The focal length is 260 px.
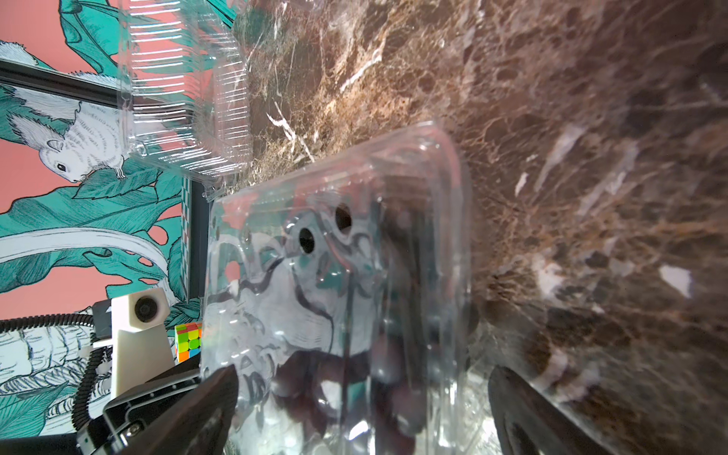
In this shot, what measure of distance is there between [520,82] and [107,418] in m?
0.302

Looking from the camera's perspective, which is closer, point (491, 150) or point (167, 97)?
point (491, 150)

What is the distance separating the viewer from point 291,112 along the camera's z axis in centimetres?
24.7

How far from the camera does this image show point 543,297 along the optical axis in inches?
3.82

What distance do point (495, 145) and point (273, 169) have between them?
0.232 metres

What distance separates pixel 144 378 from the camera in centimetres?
20.5

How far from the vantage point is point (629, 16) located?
0.079 meters

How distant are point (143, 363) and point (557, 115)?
1.002 feet

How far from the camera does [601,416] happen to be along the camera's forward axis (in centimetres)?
8.5

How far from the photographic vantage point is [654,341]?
0.076 m

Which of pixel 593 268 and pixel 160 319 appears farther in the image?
pixel 160 319

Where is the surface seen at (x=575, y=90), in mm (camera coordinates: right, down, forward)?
(75, -47, 89)

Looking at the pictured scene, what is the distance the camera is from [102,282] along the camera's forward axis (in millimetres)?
554

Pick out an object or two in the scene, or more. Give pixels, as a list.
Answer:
- container (339, 275)

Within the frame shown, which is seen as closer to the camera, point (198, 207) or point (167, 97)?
point (167, 97)

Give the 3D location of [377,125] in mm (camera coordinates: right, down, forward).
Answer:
(11, -64, 160)

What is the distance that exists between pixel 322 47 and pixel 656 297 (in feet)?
0.770

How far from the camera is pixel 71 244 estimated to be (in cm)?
52.7
